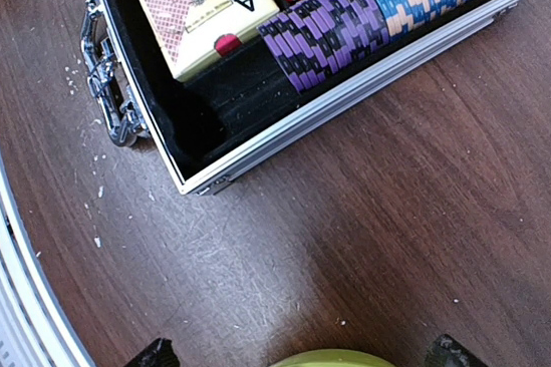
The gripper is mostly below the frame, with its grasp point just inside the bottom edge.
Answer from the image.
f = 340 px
Prompt: Robot self-check: advance 0.04 m in gripper direction; still short of the case handle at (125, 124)?
Response: Yes.

Prompt: Is the gripper more to the left than the case handle is?
Response: No.

